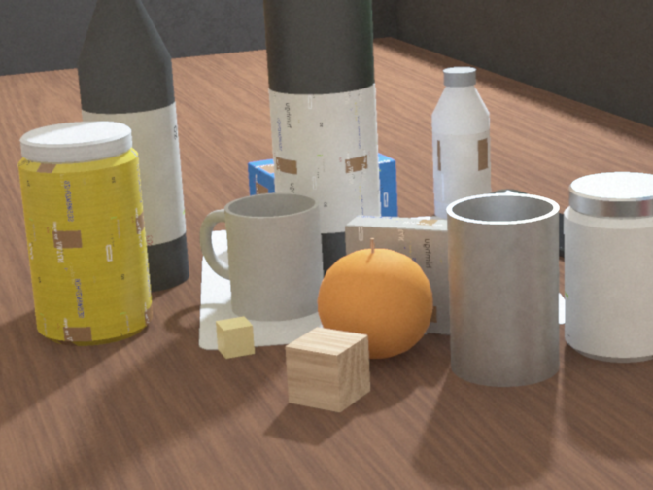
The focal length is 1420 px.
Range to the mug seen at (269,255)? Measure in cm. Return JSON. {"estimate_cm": 107.3}
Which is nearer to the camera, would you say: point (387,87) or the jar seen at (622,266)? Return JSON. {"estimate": "jar seen at (622,266)"}
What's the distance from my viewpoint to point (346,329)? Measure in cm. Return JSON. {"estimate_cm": 97.0}
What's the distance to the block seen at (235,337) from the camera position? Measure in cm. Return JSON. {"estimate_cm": 101.6}
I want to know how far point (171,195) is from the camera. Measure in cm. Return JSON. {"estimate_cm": 116.6}
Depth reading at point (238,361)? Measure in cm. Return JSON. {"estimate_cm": 101.3}
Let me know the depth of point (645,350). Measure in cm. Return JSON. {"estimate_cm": 96.4}
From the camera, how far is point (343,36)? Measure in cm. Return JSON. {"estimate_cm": 112.7}
